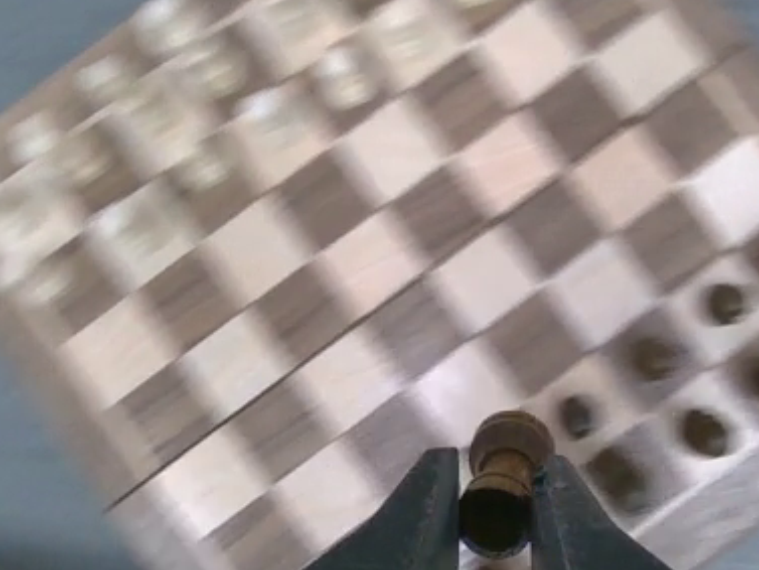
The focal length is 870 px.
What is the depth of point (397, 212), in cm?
31.5
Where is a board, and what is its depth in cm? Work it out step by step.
Position in the image: (427, 186)
Opposite edges: (111, 518), (749, 43)
Size in pixels = √((749 − 111)² + (518 − 43)²) = 795 px
Real size ≈ 28.8 cm
Depth = focal length × real size ÷ size in pixels = 870 × 28.8 ÷ 795 = 31.5 cm
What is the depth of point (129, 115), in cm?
31.4
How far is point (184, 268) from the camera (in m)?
0.316
